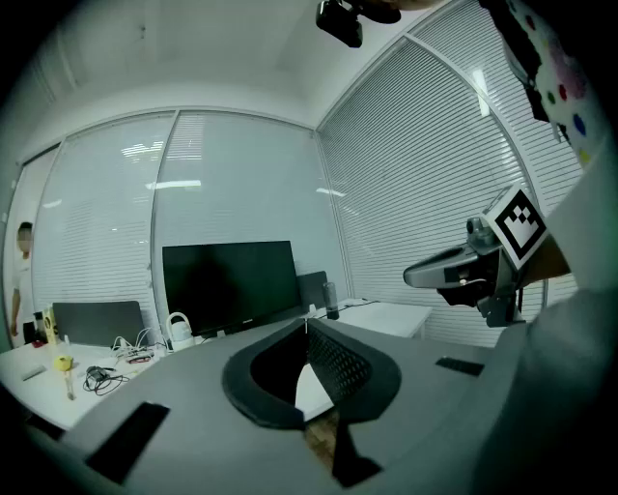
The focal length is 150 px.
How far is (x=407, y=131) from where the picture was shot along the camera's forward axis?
0.63 meters

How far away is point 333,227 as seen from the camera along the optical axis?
1160 mm

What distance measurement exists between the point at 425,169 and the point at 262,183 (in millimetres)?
1007

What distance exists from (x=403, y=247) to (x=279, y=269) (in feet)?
2.32

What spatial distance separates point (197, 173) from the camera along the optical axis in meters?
0.73

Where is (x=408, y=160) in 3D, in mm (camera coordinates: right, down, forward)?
(585, -500, 668)

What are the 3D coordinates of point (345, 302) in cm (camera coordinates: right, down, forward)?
(27.0, 39.7, 99.5)

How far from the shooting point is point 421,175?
62.6cm

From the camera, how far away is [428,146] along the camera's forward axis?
0.56 m

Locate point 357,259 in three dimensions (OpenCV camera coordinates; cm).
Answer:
(37.6, 9.3, 105.8)

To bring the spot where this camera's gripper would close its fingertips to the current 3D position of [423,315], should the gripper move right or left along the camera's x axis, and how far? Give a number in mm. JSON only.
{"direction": "right", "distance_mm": 511}

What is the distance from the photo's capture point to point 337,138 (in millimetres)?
1121

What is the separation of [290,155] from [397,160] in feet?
2.71

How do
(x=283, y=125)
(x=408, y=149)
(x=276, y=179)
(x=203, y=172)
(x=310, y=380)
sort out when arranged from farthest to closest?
(x=283, y=125) > (x=276, y=179) > (x=203, y=172) > (x=408, y=149) > (x=310, y=380)

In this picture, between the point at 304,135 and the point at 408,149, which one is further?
the point at 304,135

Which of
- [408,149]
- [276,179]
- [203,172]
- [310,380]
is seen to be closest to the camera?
[310,380]

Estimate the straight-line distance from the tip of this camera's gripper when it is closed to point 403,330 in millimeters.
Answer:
577

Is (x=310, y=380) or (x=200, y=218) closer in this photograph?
(x=310, y=380)

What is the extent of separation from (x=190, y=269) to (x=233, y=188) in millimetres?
584

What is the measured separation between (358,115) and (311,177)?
0.65 metres

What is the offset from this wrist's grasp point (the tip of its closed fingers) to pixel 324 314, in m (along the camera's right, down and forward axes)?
(0.093, 0.347, 0.702)

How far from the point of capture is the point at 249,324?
27.04 inches

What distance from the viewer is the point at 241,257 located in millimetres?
632

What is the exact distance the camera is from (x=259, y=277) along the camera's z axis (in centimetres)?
66.2

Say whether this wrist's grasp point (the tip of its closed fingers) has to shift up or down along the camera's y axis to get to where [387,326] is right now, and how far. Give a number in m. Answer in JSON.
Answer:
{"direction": "down", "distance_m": 0.284}

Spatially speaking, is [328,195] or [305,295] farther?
[328,195]

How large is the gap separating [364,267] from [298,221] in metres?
0.57
